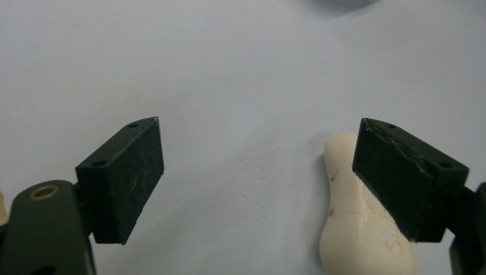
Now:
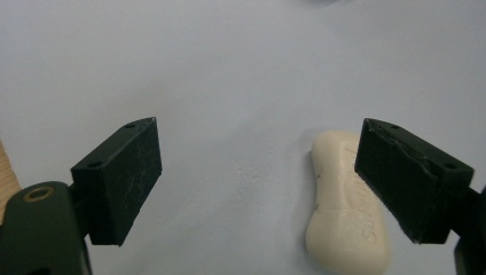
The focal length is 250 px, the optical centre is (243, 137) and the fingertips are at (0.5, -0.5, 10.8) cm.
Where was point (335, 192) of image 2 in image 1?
[352, 195]
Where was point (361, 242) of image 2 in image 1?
[386, 252]
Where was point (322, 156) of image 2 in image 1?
[337, 157]
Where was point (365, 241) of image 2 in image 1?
[390, 251]
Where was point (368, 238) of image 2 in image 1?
[393, 249]
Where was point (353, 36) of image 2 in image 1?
[362, 45]
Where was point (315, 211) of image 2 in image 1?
[330, 217]
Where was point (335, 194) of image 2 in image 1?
[353, 197]
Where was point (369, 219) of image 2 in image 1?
[393, 227]
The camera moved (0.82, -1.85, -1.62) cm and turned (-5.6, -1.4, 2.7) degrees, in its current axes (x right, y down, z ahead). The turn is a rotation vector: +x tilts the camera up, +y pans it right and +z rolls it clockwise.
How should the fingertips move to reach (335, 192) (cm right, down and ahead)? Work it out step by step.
In image 1: (352, 195)
Lens distortion: small
With the camera's turn undone = (352, 195) rotated by (5.6, 1.4, -2.7) degrees = (359, 165)
Parallax in y = 165 - 192 = -27 px
Pixels from centre = 165 - 137 = 28 px
Depth = (focal length × move down - pixels from centre × move ahead) / parallax = (250 × (-1.85) - 28 × (-1.62)) / (-27) = (-462.5 - (-45.36)) / (-27) = -417.14 / (-27) = 15.4 cm
Right of the camera = (x - centre x) × depth / focal length = (335 - 243) × 15.4 / 250 = 5.7 cm
Down from the camera = (y - centre y) × depth / focal length = (192 - 137) × 15.4 / 250 = 3.4 cm
From the fingertips = (right, down, depth) - fingertips = (5.7, 3.4, 15.4) - (0.5, -0.5, 10.8) = (5.2, 3.9, 4.6) cm
Is that point where the fingertips would close? no
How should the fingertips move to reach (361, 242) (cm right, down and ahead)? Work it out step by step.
In image 1: (386, 252)
Lens distortion: small
With the camera's turn undone = (386, 252) rotated by (5.6, 1.4, -2.7) degrees = (393, 218)
Parallax in x = 393 - 361 = 32 px
Pixels from centre = 393 - 243 = 150 px
Depth = (focal length × move right - pixels from centre × move ahead) / parallax = (250 × 0.82 - 150 × (-1.62)) / 32 = (205 - (-243)) / 32 = 448 / 32 = 14.0 cm
Right of the camera = (x - centre x) × depth / focal length = (361 - 243) × 14.0 / 250 = 6.6 cm
Down from the camera = (y - centre y) × depth / focal length = (242 - 137) × 14.0 / 250 = 5.9 cm
From the fingertips = (right, down, depth) - fingertips = (6.6, 5.9, 14.0) - (0.5, -0.5, 10.8) = (6.1, 6.4, 3.2) cm
Is that point where the fingertips would close? no
